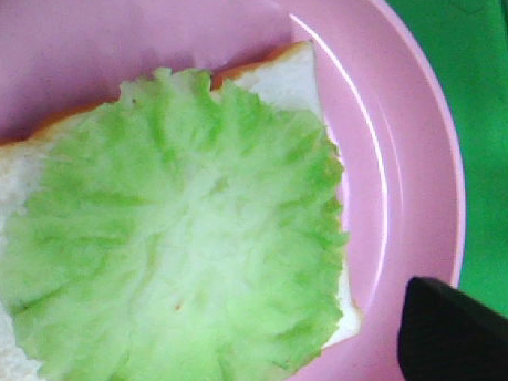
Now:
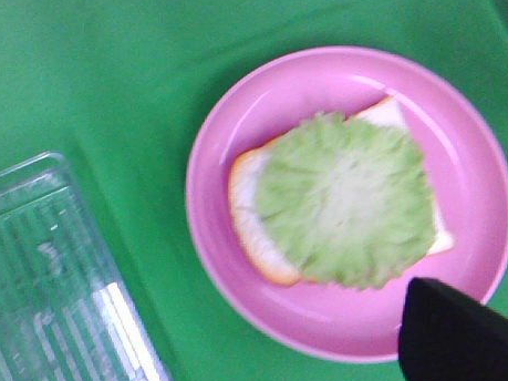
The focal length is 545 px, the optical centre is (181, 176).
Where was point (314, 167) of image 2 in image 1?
[141, 191]
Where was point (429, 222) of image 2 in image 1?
[332, 296]
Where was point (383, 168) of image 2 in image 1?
[270, 196]
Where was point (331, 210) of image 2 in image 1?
[166, 282]
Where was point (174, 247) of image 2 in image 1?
out of view
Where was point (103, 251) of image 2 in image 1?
out of view
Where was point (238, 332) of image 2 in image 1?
out of view
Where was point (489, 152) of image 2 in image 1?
[442, 168]
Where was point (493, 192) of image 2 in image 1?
[433, 235]
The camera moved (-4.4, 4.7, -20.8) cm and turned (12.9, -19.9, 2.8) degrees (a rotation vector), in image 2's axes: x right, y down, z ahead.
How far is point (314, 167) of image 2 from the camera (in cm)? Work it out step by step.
In image 1: (141, 191)
Lens distortion: small
With the camera's turn undone = (141, 191) rotated by (-12.9, 19.9, -2.8) degrees = (341, 318)
Shift in y = 318 - 167 = 151 px
Pixels from centre = 318 - 176 = 142 px
Depth = (focal length · move down - pixels from centre · move ahead) / shift = (545 · 4.7 - 142 · (-20.8)) / 151 = (2561.5 - (-2953.6)) / 151 = 5515.1 / 151 = 36.5 cm
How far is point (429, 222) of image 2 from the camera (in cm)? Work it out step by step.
In image 1: (332, 296)
Lens distortion: small
With the camera's turn undone = (332, 296) rotated by (-12.9, 19.9, -2.8) degrees = (607, 458)
Shift in y = 458 - 222 = 236 px
Pixels from centre = 458 - 176 = 282 px
Depth = (focal length · move down - pixels from centre · move ahead) / shift = (545 · 4.7 - 282 · (-20.8)) / 236 = (2561.5 - (-5865.6)) / 236 = 8427.1 / 236 = 35.7 cm
